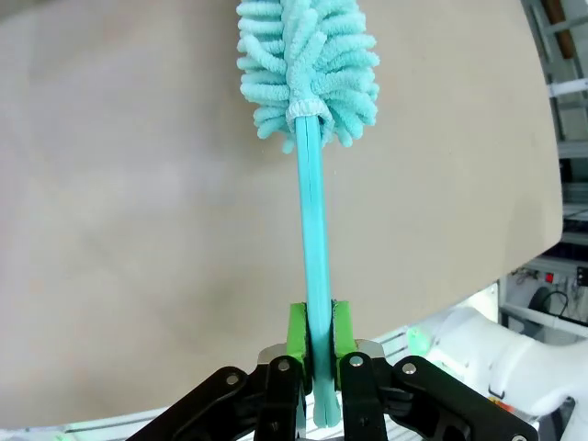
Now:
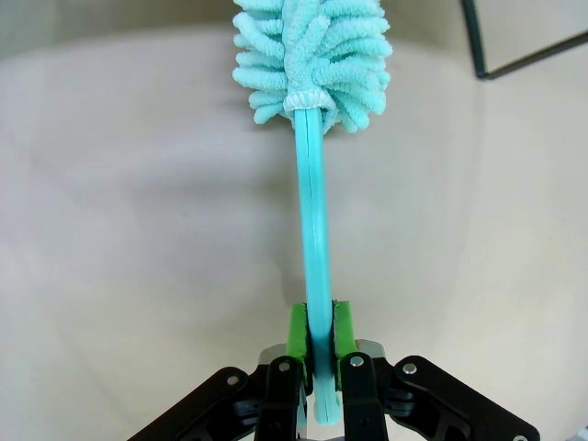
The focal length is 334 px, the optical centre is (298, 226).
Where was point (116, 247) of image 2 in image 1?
[94, 114]
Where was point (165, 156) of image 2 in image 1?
[123, 51]
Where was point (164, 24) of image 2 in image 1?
out of view
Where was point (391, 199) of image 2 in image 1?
hidden
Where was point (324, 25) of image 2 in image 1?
moved
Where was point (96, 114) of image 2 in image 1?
[73, 38]
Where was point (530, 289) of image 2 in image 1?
[407, 108]
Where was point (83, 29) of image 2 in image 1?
out of view
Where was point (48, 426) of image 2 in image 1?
[42, 308]
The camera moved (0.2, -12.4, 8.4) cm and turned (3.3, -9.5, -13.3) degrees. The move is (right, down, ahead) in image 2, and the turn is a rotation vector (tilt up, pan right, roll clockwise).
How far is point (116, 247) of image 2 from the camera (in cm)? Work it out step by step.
Same point in image 1: (94, 114)
Lens distortion: too large to triangulate
Depth by eye ≈ 17.7 cm
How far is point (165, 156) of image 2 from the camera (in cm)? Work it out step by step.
Same point in image 1: (123, 51)
Lens distortion: too large to triangulate
Depth by eye ≈ 17.7 cm
